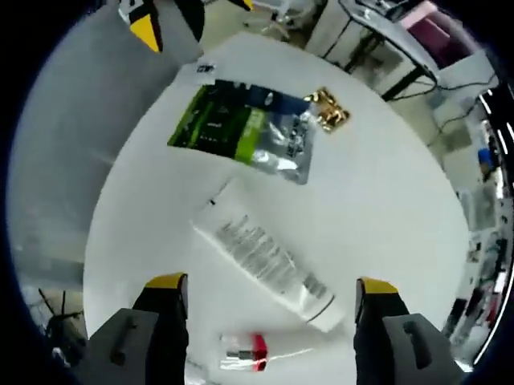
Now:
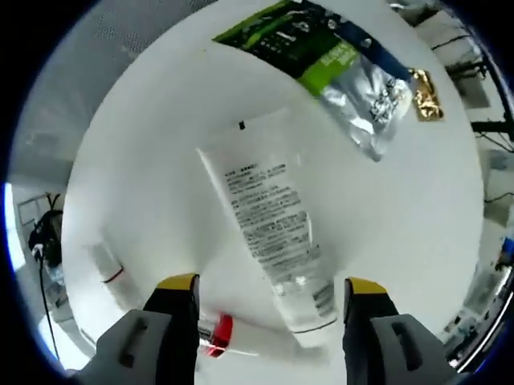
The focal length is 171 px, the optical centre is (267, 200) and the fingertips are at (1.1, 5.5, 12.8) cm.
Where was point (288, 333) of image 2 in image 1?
[308, 325]
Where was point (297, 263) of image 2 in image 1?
[280, 268]
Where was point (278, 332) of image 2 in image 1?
[302, 331]
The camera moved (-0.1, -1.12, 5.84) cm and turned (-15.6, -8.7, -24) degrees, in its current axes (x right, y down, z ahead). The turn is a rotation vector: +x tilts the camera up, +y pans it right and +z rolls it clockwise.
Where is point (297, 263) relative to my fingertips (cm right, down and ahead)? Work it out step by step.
Same point in image 1: (280, 268)
Lens distortion: small
Corrected for the turn = (280, 268) rotated by (15.6, 8.7, 24) degrees = (286, 225)
Shift in y = 225 − 263 = -38 px
Pixels from centre = 225 − 200 = 25 px
Depth = (focal length × move down − pixels from centre × move ahead) / shift = (171 × (-1.12) − 25 × 5.84) / (-38) = (-191.52 − 146) / (-38) = -337.52 / (-38) = 8.9 cm
Right of the camera ≈ 1.6 cm
Down from the camera ≈ 3.5 cm
Offset = (right, down, depth) − fingertips = (1.6, 3.5, 8.9) − (1.1, 5.5, 12.8) = (0.5, -2.0, -3.9) cm
If I closed now, would that point be between the fingertips? no
